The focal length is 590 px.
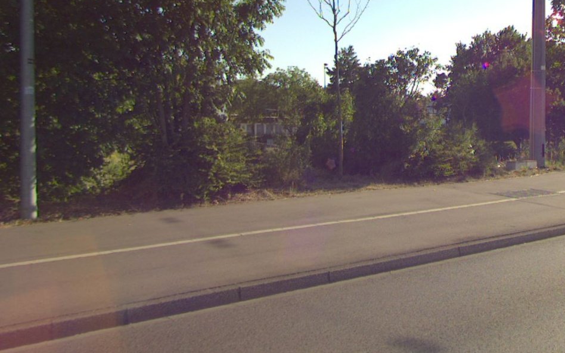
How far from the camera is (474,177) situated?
1385 centimetres

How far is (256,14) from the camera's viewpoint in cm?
1085

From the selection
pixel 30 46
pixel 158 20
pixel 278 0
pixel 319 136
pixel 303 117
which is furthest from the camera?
pixel 303 117

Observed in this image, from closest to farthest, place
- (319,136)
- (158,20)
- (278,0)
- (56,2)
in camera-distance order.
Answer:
1. (158,20)
2. (278,0)
3. (56,2)
4. (319,136)

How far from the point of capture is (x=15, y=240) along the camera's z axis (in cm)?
763

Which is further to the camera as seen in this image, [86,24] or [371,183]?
[371,183]

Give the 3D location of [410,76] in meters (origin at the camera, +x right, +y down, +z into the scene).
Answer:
(3.05, -2.29, 13.74)

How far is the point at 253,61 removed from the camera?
10.7 metres

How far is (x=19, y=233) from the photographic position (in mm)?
7889

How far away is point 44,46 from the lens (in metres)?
9.83

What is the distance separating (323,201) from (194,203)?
2113 millimetres

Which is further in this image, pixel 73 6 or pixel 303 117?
pixel 303 117

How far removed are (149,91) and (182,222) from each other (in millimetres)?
2826

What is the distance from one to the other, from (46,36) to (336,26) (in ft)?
18.4

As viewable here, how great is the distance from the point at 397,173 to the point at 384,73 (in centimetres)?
267

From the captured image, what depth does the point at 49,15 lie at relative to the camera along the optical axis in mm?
9918

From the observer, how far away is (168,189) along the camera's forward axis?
408 inches

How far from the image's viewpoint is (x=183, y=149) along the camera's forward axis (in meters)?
10.9

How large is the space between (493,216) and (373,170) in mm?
4643

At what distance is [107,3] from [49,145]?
2.34 meters

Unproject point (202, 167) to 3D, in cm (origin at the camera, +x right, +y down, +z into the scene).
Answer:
(-132, -16, 1049)

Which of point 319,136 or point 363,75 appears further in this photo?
point 319,136

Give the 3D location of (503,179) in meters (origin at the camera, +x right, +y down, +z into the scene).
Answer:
(5.26, 0.10, 13.55)
